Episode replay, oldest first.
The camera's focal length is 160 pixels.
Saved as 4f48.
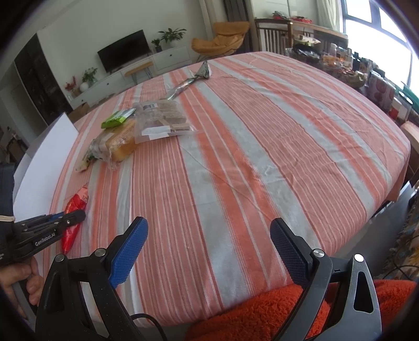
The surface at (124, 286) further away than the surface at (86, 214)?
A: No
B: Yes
A
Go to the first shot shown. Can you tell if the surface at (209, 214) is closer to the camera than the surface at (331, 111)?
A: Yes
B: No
A
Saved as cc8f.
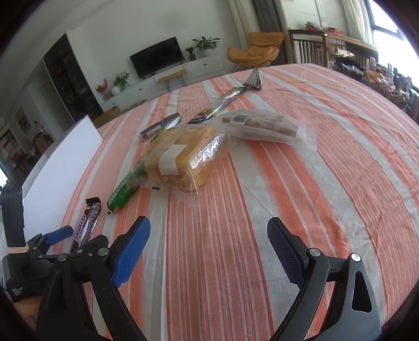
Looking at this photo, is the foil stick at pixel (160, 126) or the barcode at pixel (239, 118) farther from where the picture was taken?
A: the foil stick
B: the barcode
A
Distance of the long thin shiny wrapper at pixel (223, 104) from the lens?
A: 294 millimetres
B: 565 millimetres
A
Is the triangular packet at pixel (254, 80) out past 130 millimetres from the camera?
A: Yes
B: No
A
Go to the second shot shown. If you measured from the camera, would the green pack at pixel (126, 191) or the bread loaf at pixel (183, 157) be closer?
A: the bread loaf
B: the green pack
A
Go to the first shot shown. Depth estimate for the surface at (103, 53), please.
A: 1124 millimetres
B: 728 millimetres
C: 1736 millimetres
C
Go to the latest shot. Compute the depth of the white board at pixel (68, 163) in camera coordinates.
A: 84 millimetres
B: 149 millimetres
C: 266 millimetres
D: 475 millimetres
C
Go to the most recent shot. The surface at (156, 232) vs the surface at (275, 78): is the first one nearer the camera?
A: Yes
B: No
A
